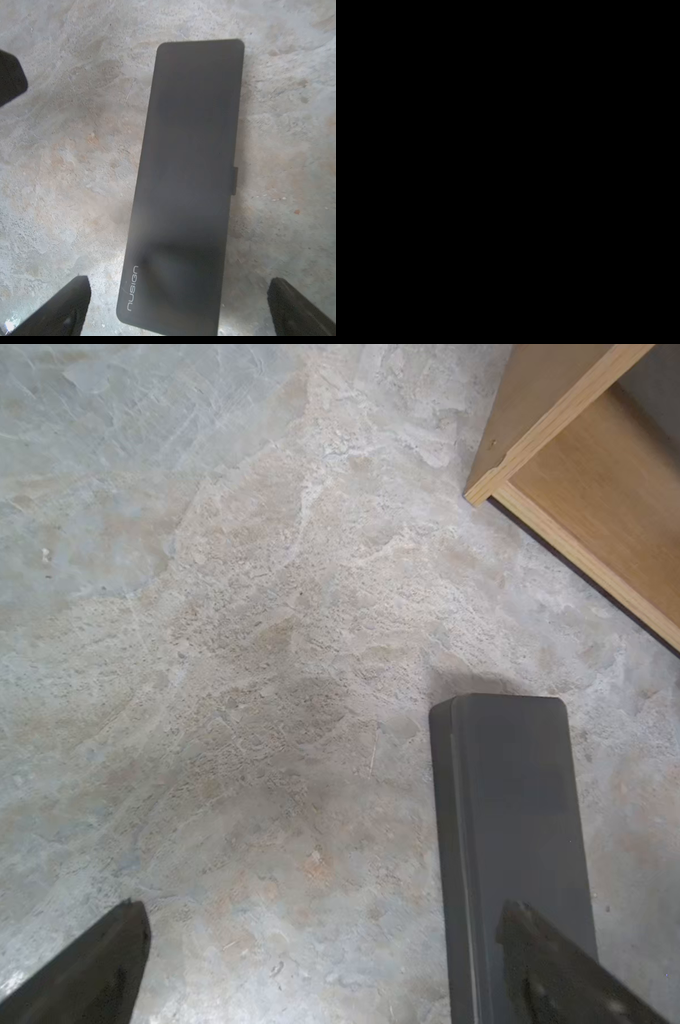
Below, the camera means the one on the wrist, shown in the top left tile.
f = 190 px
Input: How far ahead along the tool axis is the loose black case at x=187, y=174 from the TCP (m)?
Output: 0.067
